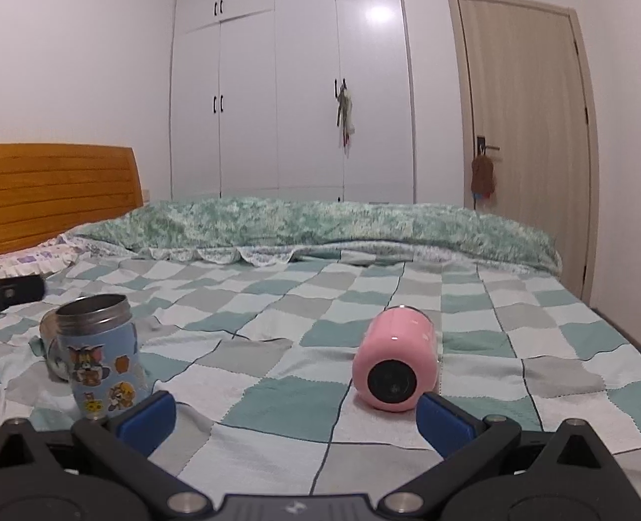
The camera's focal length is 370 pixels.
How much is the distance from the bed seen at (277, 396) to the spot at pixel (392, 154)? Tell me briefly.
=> Approximately 1.99 meters.
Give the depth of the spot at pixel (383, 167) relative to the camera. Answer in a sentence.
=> It's about 2.15 meters away.
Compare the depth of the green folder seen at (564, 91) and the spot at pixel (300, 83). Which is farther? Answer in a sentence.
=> I don't see the green folder anywhere in the frame.
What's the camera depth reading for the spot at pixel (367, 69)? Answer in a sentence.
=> The depth is 2.06 meters.
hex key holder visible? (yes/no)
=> no
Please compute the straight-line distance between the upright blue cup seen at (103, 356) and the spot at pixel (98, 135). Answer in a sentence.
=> They're about 2.09 meters apart.
